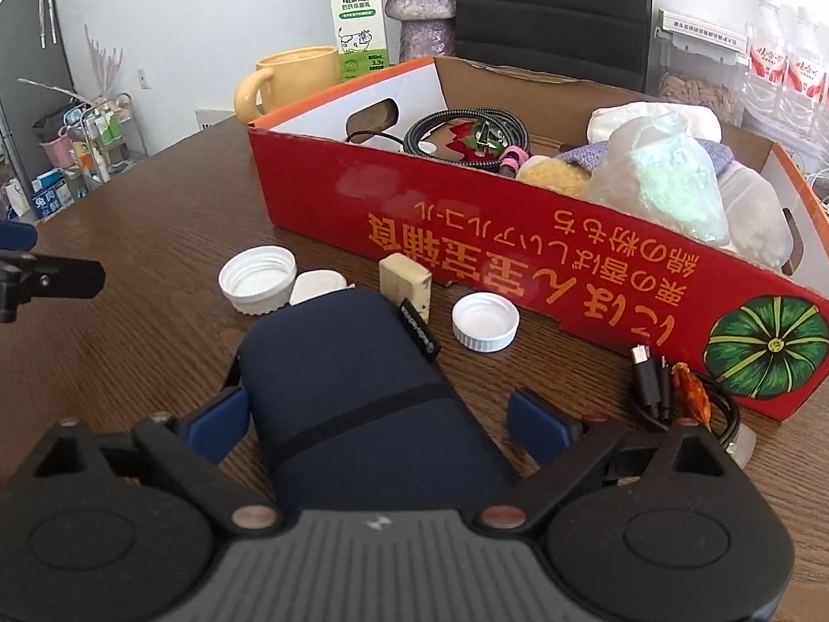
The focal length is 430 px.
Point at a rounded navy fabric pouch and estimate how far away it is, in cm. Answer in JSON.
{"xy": [357, 382], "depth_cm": 14.2}
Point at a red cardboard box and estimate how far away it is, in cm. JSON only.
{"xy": [522, 234], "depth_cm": 16.6}
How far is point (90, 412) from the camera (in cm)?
17.1
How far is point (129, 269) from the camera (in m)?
0.260
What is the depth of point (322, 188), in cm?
22.3
